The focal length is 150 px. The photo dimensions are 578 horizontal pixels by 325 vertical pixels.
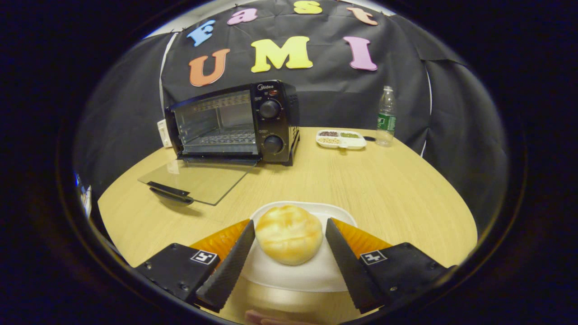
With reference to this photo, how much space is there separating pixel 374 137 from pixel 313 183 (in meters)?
0.364

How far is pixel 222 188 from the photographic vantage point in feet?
0.888

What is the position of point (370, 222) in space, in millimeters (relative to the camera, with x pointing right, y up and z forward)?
(113, -91, 164)

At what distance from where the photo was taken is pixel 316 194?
0.236 metres

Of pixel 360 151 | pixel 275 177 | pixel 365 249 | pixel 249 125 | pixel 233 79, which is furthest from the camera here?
pixel 233 79

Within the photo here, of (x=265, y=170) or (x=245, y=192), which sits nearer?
(x=245, y=192)

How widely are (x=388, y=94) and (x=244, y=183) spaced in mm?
485

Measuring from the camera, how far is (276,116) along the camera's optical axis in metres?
0.263

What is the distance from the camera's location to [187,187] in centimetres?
27.0

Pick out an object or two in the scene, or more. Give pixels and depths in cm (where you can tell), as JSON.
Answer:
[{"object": "sectioned snack dish", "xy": [341, 139], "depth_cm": 42.0}, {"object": "white plate", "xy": [316, 277]}, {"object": "black electric oven", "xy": [234, 124], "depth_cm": 49.4}, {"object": "round wooden table", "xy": [383, 180], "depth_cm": 24.4}, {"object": "plastic bottle", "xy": [386, 117], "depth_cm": 33.5}, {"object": "golden bun", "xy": [289, 233], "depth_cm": 12.3}]

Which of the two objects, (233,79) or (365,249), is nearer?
(365,249)

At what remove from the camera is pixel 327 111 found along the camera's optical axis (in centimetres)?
70.4

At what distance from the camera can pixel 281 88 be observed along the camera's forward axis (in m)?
0.228

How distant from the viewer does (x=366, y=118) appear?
2.187ft

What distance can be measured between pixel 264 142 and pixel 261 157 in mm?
46

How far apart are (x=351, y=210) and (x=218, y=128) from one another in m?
0.525

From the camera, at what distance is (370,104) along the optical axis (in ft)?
2.043

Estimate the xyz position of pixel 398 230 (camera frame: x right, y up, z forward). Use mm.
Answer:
(150, -103, 137)
